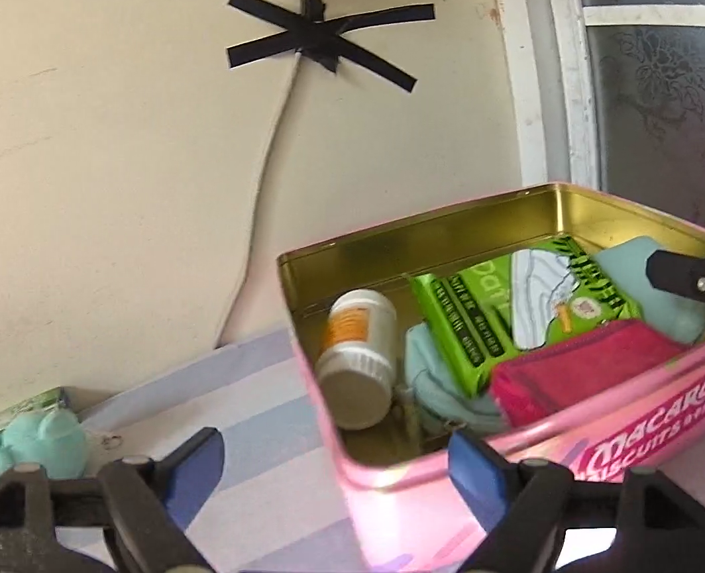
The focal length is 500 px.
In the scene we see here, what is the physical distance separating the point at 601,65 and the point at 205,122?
0.443 metres

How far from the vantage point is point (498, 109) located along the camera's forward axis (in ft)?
1.819

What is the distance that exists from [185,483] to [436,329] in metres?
0.201

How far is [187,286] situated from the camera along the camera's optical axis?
0.425 metres

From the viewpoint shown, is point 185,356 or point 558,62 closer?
point 185,356

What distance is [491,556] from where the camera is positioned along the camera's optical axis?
63mm

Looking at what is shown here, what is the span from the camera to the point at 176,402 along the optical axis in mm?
374

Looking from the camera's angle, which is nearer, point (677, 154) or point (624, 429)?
point (624, 429)

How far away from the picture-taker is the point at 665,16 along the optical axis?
38.4 cm

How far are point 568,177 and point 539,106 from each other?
0.341ft

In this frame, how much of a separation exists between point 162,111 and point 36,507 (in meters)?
0.369

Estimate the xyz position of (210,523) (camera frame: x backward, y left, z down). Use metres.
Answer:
(-0.245, 0.079, 0.131)

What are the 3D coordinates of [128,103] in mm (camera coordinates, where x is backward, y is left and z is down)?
(-356, 180, -153)

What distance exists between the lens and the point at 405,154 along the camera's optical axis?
504 millimetres

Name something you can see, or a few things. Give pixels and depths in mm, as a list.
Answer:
- pink tin (598, 426): 180 mm
- white pill bottle (357, 360): 280 mm
- green packet (518, 307): 283 mm
- mint-green soft toy (21, 449): 245 mm
- magenta pouch (579, 369): 230 mm
- pale striped cloth (254, 373): 393 mm

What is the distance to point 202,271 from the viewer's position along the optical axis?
16.91 inches

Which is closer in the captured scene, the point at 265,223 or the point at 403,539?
the point at 403,539

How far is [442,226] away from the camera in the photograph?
0.468 meters
